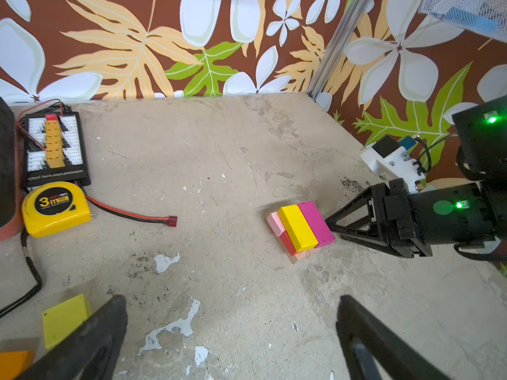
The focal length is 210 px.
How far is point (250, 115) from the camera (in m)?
0.511
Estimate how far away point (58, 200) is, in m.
0.243
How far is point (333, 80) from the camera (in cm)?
67.7
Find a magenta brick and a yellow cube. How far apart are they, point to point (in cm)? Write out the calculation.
Magenta brick: at (315, 224), depth: about 29.4 cm
Yellow cube: at (65, 319), depth: about 18.2 cm
Gap in the image plane: about 26.3 cm
Depth gap = 29.4 - 18.2 = 11.2 cm
Total distance = sqrt(gap in the image plane^2 + depth gap^2) = sqrt(26.3^2 + 11.2^2) = 28.6 cm
